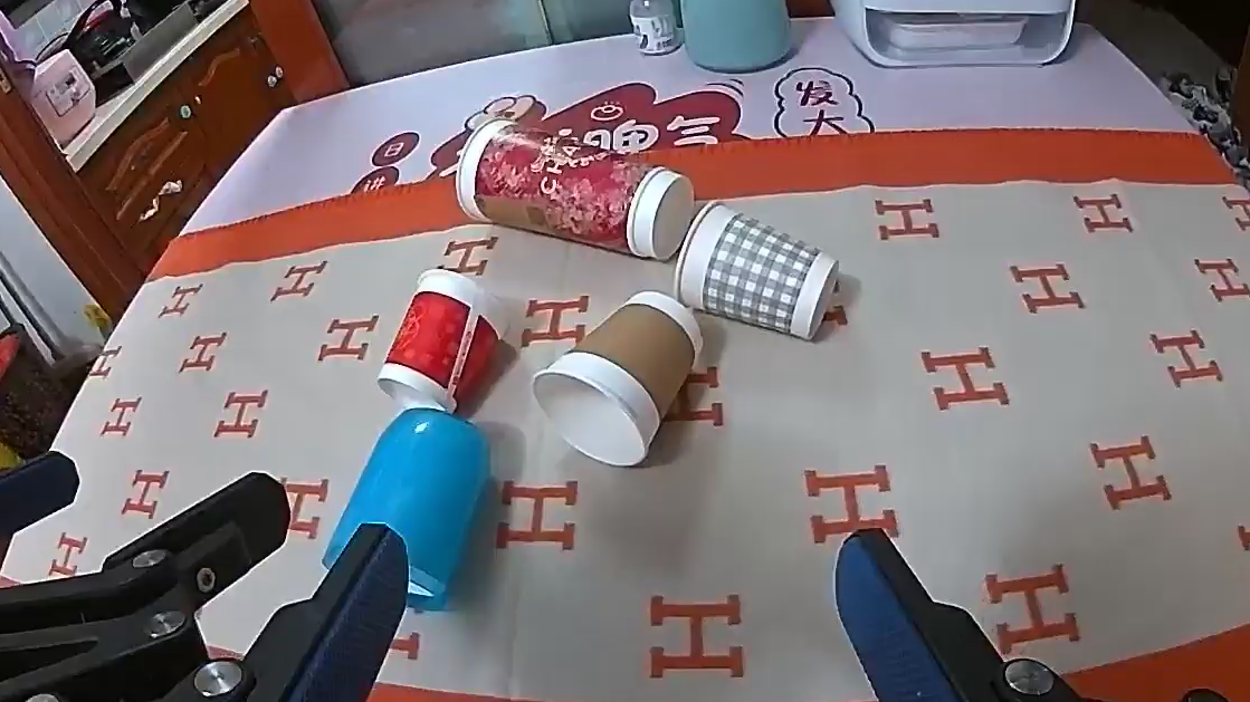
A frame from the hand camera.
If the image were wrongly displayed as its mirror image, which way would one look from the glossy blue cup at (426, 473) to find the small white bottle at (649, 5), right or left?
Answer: Left.
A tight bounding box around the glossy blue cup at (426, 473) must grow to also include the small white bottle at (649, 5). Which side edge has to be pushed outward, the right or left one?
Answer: Right.
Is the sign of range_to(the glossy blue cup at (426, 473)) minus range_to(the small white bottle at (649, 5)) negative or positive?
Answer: Negative.
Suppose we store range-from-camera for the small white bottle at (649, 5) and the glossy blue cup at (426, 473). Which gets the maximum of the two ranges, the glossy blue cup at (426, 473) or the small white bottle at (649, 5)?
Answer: The small white bottle.
